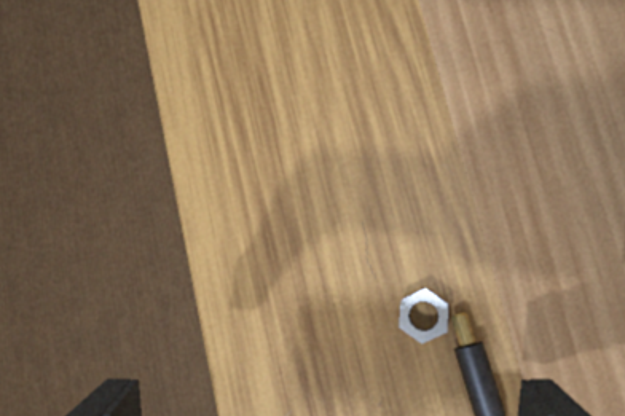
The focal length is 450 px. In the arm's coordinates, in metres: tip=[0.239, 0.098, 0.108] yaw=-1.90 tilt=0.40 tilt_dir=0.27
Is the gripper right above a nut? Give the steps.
Nut: at (418, 332)
Where the gripper would land: (358, 376)
Error right in the picture ≈ 0.021 m
Error up in the picture ≈ 0.018 m
Picture right, in the arm's axes = (cos(yaw), sin(yaw)) = (cos(-1.90), sin(-1.90)) = (-0.323, -0.946)
Picture up, in the arm's axes = (-sin(yaw), cos(yaw)) = (0.946, -0.323)
Move = error right × picture right + error up × picture up = 0.021 × (-0.323, -0.946) + 0.018 × (0.946, -0.323) = (0.010, -0.026) m
New position = tip + move = (0.239, 0.098) + (0.010, -0.026) = (0.249, 0.072) m
Length of the move = √(0.010² + (-0.026)²) = 0.028 m
Lined up (within 0.02 m)? 0.028 ≥ 0.02, so no
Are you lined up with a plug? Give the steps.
Plug: at (479, 380)
Where the gripper would land: (358, 376)
Error right in the picture ≈ 0.041 m
Error up in the picture ≈ 0.003 m
Picture right, in the arm's axes = (cos(yaw), sin(yaw)) = (cos(-1.90), sin(-1.90)) = (-0.323, -0.946)
Picture up, in the arm's axes = (-sin(yaw), cos(yaw)) = (0.946, -0.323)
Move = error right × picture right + error up × picture up = 0.041 × (-0.323, -0.946) + 0.003 × (0.946, -0.323) = (-0.010, -0.040) m
New position = tip + move = (0.239, 0.098) + (-0.010, -0.040) = (0.229, 0.058) m
Length of the move = √((-0.010)² + (-0.040)²) = 0.041 m
Lined up (within 0.02 m)? 0.041 ≥ 0.02, so no
